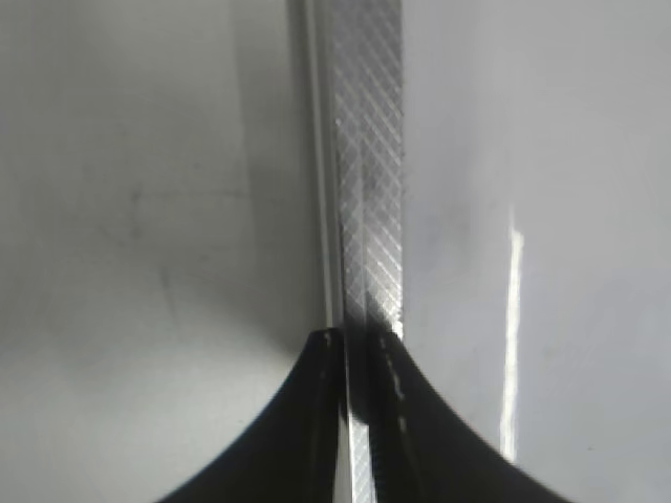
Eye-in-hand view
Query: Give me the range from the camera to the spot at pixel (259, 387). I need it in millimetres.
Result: The spot at pixel (259, 387) sits about 117 mm away.
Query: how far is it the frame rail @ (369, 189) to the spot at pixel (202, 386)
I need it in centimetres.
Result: approx 6 cm
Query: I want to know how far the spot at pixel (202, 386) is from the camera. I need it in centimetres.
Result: Roughly 11 cm from the viewpoint.
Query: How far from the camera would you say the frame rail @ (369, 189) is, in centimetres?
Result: That's 10 cm.
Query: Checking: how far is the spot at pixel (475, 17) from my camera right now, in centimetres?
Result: It's 10 cm away.
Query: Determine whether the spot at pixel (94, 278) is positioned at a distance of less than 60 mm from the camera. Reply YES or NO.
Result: NO
